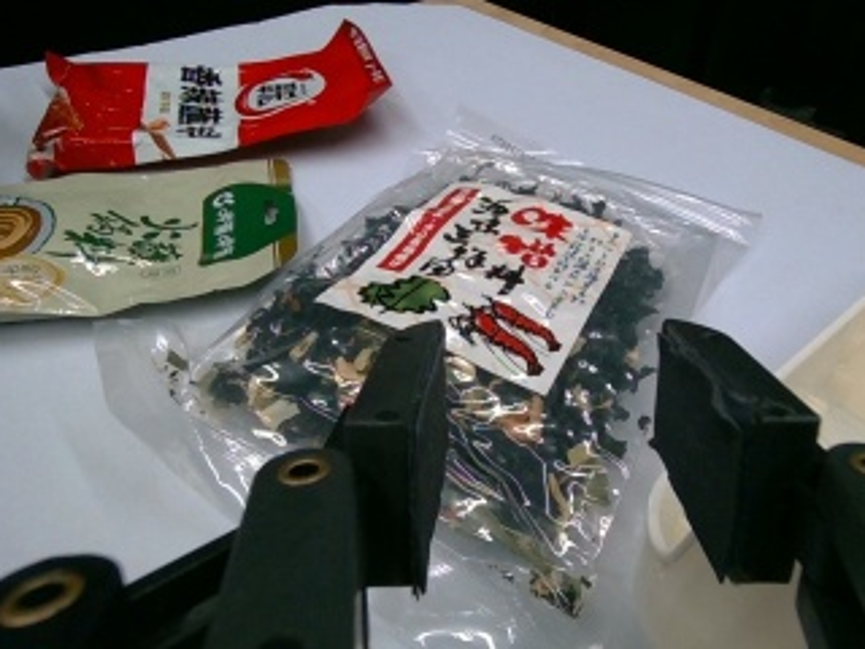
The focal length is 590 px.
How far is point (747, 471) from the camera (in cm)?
7.1
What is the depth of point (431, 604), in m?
0.169
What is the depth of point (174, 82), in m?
0.406
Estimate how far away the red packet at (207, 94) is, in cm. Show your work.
True size: about 20.3 cm
Edge pixels: (45, 115), (386, 72)
Size in the image = sqrt((386 - 45)^2 + (115 - 72)^2) = 344 px
Distance from the camera = focal length * true size / size in the image = 590 * 20.3 / 344 = 34.8 cm
